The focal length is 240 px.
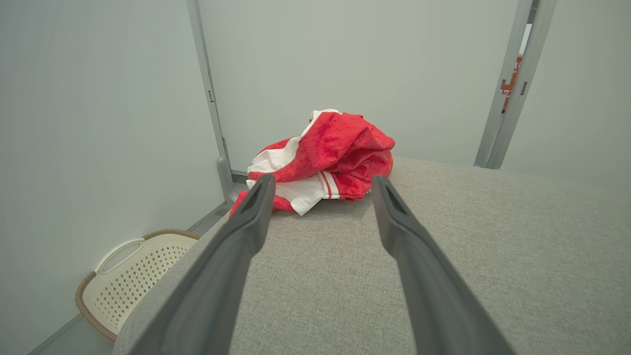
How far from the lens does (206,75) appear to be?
69.8 cm

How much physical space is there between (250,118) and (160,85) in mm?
389

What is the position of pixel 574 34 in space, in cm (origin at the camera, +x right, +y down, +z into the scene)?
(62.7, -32.8, 53.6)

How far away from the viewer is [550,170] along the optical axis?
67.4cm

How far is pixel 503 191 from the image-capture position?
1.221 ft

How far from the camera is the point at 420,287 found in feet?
0.206

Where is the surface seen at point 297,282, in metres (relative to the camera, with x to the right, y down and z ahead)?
(-0.017, 0.117, 0.250)

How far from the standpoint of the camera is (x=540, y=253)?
259mm

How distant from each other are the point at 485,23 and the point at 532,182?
1.452ft

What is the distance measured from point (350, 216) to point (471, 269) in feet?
0.483

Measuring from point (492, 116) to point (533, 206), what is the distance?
44.5cm

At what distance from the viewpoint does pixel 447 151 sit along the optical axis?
753 millimetres

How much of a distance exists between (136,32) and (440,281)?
2.255 ft

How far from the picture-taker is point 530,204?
337 mm

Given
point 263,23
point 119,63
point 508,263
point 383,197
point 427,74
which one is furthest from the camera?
point 263,23

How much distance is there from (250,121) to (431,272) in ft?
3.137

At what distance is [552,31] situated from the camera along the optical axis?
55.1 centimetres

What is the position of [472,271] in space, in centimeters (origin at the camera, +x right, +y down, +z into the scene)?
(16.6, 10.7, 24.6)

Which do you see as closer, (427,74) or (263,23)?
(427,74)

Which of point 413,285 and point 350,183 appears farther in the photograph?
point 350,183

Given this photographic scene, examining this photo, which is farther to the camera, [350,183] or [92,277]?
[92,277]

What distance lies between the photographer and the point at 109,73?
472 mm

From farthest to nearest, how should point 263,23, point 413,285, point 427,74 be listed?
point 263,23 → point 427,74 → point 413,285
